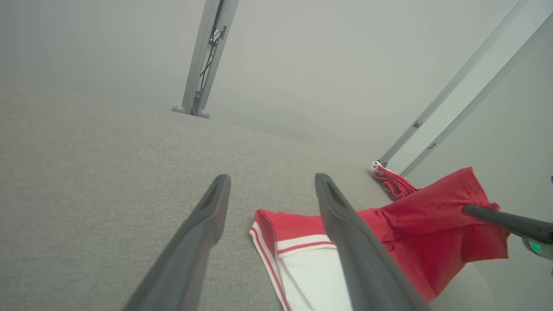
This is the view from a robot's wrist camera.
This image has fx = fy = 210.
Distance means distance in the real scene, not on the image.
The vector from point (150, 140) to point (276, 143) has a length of 9.9 inches.
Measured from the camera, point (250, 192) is 11.8 inches away.
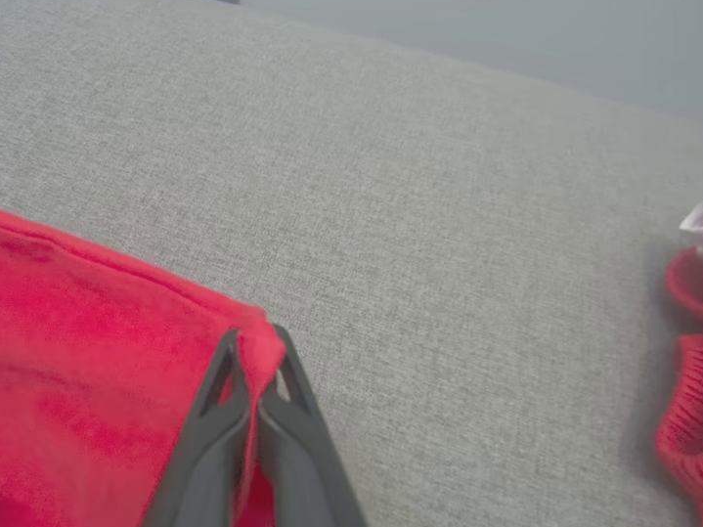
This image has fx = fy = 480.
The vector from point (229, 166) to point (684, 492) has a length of 7.9 inches.
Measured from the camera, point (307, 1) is 22.7 inches away.
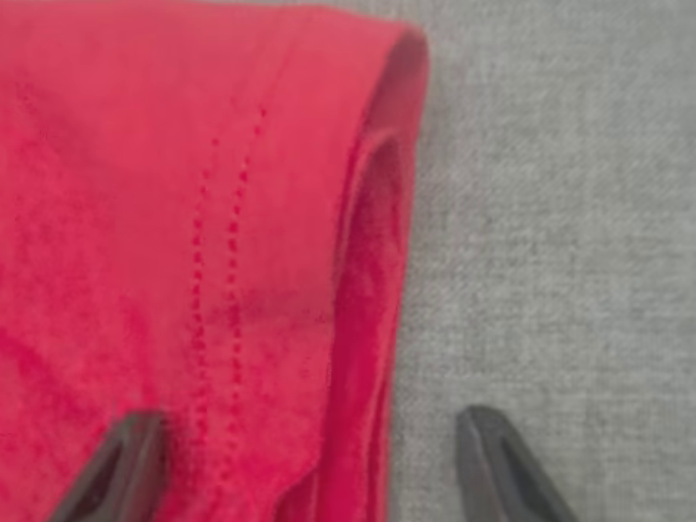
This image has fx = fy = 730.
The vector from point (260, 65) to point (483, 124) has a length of 1.3 inches.
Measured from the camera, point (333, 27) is 3.9 inches away.
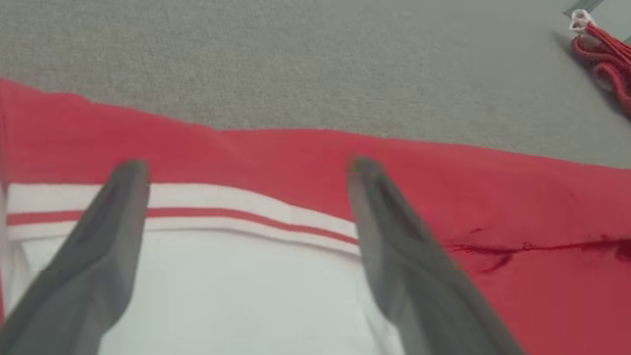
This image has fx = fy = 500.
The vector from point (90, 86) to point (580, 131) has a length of 15.0 inches.
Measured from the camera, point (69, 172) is 6.3 inches away.
